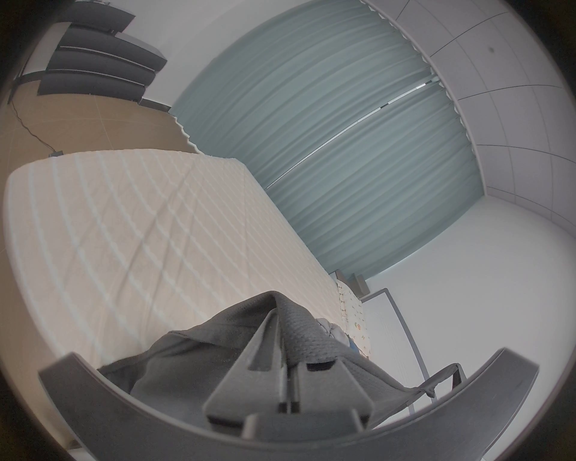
Q: Find the depth of the spot at pixel (328,259).
A: about 184 cm
Q: Could you figure out which of the spot at pixel (349,101) and the spot at pixel (297,271) is farther away?
A: the spot at pixel (349,101)
Q: Depth estimate for the spot at pixel (254,161), please.
A: about 152 cm
